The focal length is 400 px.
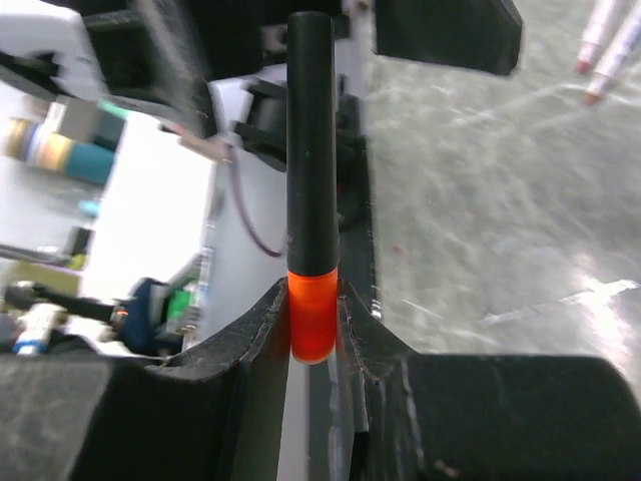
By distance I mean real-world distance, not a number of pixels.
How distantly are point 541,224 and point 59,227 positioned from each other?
8.078ft

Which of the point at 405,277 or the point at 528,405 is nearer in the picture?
the point at 528,405

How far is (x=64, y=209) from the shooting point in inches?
85.08

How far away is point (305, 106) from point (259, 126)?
1.070 feet

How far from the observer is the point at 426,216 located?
0.383m

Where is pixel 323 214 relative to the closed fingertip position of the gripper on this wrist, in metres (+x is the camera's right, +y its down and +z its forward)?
(0.004, -0.025, -0.032)

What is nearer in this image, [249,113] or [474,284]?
[474,284]

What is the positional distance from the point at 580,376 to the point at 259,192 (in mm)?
716

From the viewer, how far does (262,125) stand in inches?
16.53

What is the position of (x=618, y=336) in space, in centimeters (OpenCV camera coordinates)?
(17.2, 5.8, 23.1)

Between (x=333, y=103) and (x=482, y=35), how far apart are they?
0.044 metres

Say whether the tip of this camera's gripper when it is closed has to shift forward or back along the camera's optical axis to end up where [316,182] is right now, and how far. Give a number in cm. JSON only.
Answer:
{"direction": "back", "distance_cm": 3.4}

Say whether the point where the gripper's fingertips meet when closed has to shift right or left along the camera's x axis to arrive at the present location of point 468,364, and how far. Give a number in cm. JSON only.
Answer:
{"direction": "right", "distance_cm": 1.7}

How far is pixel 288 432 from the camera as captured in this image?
0.254 feet

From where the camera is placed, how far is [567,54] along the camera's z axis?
0.309 metres

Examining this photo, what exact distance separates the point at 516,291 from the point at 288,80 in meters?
0.246

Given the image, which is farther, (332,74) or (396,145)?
(396,145)

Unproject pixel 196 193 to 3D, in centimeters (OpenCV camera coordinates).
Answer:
(-35.3, -12.0, 106.0)

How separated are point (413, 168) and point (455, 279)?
0.452 feet

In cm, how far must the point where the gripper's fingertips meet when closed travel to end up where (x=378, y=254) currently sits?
28.0

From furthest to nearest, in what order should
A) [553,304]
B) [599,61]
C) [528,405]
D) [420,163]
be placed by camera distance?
[420,163], [599,61], [553,304], [528,405]

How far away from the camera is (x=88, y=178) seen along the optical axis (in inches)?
86.48

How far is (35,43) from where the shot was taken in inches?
13.49

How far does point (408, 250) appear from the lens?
390mm

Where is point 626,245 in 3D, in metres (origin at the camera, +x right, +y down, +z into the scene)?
(0.184, 0.004, 0.240)

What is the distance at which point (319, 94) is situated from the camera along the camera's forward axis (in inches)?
4.36

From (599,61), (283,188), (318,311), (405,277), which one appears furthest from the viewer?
(283,188)
